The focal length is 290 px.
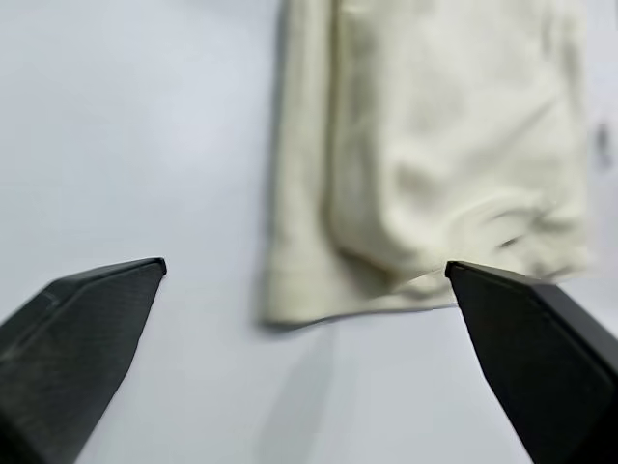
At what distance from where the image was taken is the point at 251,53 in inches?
4.89

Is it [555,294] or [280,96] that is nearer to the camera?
[555,294]

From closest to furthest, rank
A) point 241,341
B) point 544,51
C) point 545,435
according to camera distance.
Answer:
point 545,435
point 241,341
point 544,51

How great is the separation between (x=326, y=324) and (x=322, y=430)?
0.046 meters

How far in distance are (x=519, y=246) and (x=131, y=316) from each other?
223 mm

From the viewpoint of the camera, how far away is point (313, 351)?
0.129 meters

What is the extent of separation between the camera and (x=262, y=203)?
12.3 cm

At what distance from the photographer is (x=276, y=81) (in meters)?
0.128

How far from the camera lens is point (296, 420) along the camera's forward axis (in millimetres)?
124

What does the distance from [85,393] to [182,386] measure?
4.3cm

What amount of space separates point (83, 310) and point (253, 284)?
61 millimetres

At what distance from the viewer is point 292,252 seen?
0.121m

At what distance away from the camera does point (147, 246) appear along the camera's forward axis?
103mm

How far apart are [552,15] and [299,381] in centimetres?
36.3

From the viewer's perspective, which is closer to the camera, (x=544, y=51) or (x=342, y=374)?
(x=342, y=374)

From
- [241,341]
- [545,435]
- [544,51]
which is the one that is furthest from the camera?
[544,51]

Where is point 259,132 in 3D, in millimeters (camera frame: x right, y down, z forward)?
(-21, -49, 124)

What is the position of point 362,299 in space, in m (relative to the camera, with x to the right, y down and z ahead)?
(0.026, 0.024, 0.140)

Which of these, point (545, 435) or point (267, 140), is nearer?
point (545, 435)

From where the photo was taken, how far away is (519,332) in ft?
0.215

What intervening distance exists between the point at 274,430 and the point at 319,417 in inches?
0.82

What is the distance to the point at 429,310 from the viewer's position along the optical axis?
16.9 cm

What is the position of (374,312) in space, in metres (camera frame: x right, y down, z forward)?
(0.033, 0.032, 0.147)
